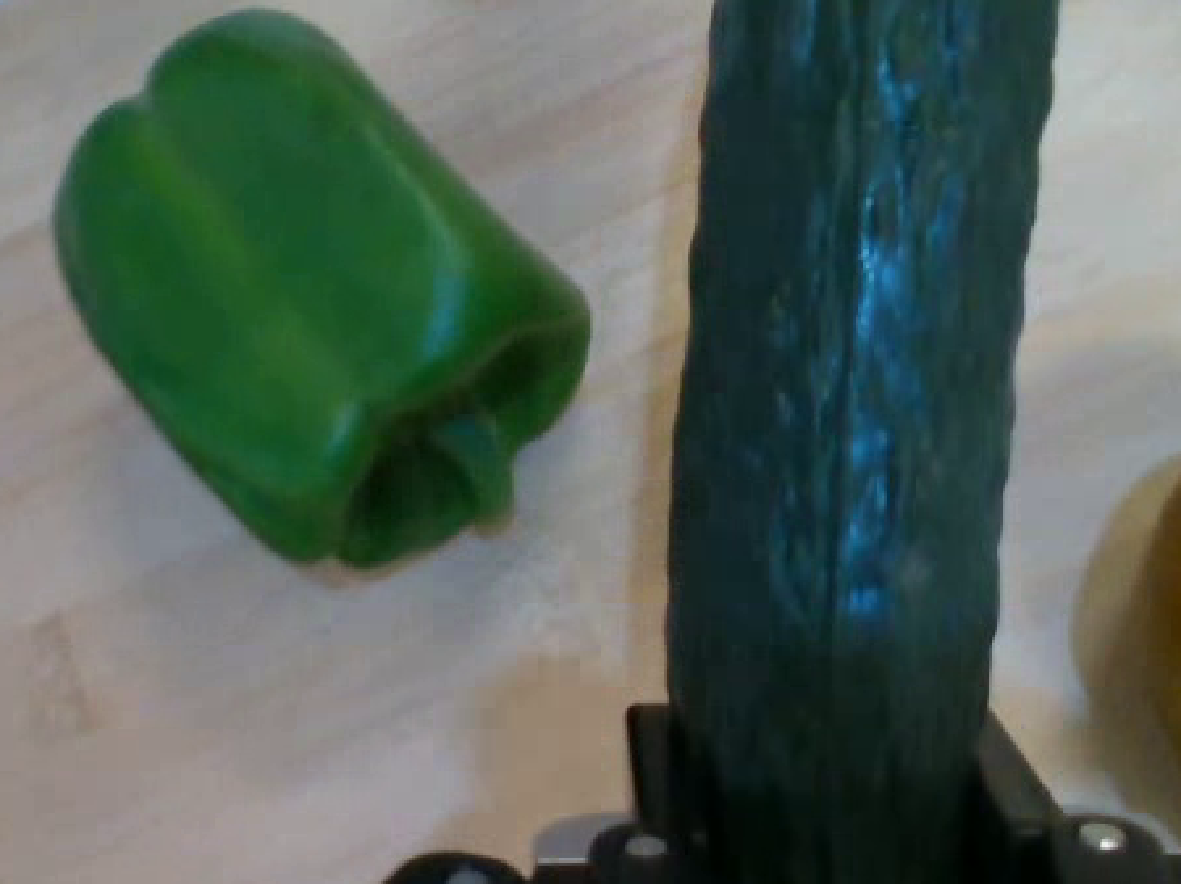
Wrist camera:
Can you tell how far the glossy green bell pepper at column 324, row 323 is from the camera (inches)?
10 in
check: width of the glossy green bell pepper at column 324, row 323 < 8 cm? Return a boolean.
true
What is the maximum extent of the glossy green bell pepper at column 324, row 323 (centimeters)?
9 cm
